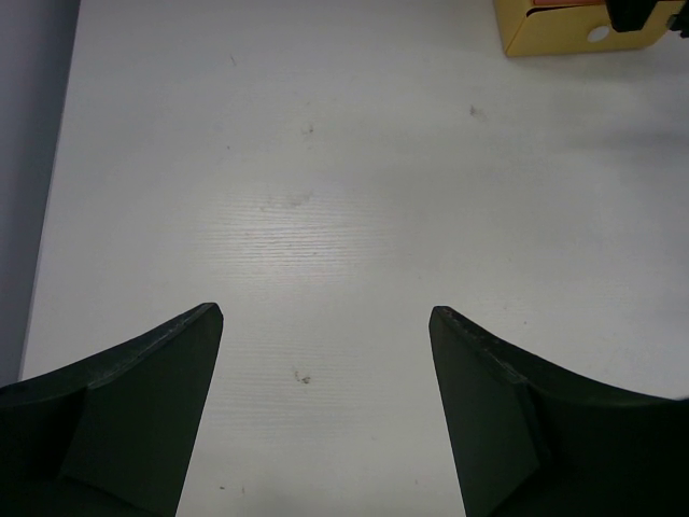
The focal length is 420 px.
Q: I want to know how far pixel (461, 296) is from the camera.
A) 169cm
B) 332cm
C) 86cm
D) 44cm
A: D)
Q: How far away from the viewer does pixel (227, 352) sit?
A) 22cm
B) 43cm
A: B)
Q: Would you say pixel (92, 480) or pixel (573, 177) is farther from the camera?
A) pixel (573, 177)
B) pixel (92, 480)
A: A)
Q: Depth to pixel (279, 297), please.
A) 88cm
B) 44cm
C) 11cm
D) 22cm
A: B)
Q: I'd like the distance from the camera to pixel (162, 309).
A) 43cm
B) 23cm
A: A)
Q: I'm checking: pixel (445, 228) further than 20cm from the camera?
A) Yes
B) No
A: A)
